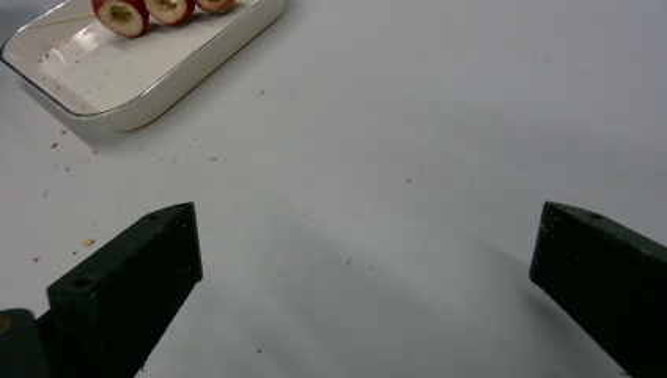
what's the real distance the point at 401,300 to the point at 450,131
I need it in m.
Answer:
0.072
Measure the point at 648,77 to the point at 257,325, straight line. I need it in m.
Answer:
0.177
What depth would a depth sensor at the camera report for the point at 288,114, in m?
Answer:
0.162
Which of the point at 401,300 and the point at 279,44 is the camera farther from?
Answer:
point at 279,44
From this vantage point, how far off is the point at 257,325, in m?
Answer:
0.110
